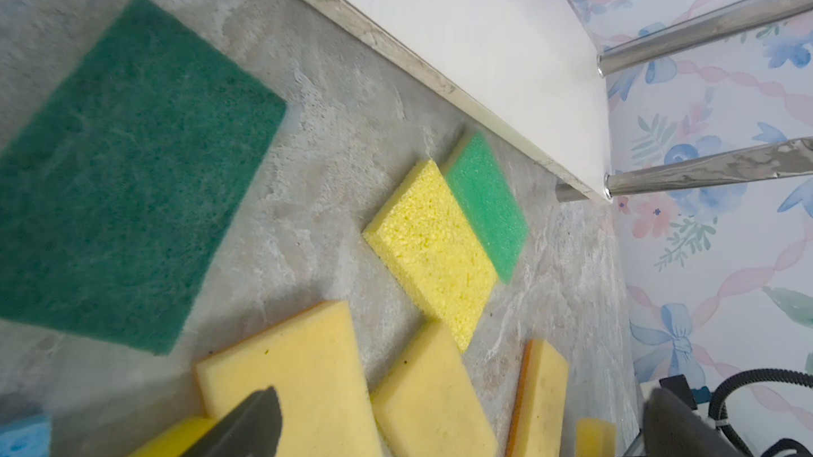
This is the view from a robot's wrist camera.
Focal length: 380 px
> Suppose two grippers wait at opposite side edges of the image. Which one, right or left, has the longer reach to the green sponge @ [79, 240]?
1) left
2) right
2
> Judging sizes from this photo as if everything were the same distance away, would you overestimate or underestimate the size of the pale yellow sponge @ [418, 233] relative to the green sponge @ [79, 240]?
1) underestimate
2) overestimate
1
> Would lifting the green sponge @ [79, 240] straight up in the picture leave it on the left side of the image?
1) no
2) yes
2
> Which would a lidar pulse from the camera bounce back from sooner: the green sponge @ [79, 240] or the pale yellow sponge @ [418, 233]?
1) the pale yellow sponge
2) the green sponge
2
